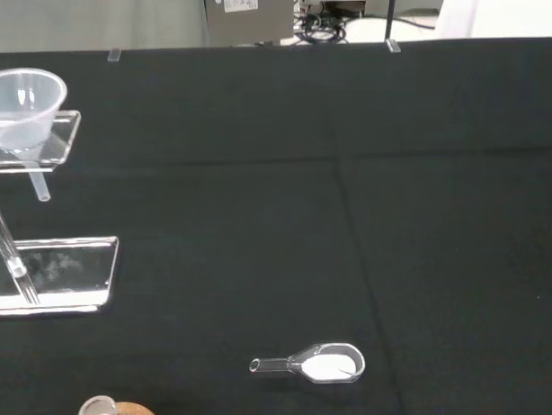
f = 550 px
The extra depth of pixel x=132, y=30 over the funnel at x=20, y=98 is 45.3 in.
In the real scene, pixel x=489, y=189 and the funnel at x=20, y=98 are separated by 21.9 in, point to point.
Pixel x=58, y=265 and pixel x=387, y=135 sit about 18.7 in from each other.
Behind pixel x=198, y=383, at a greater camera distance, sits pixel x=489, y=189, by 8.2 in.
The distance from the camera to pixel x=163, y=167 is 29.0 in.
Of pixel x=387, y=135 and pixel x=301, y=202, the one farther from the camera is pixel x=387, y=135.
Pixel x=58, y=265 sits 23.9 in from the camera.
